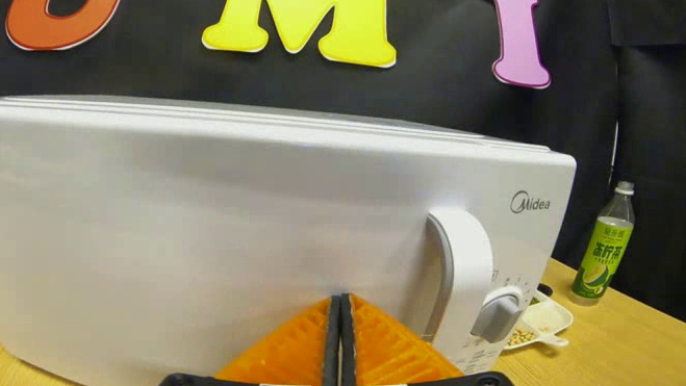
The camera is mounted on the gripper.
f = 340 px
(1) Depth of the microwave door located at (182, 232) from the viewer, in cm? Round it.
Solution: 11
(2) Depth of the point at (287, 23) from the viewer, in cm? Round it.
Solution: 47
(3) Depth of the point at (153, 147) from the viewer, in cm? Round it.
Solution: 10
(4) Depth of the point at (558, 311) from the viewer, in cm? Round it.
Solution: 33
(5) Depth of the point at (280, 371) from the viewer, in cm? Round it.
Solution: 9
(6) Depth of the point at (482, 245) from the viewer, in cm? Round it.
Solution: 12
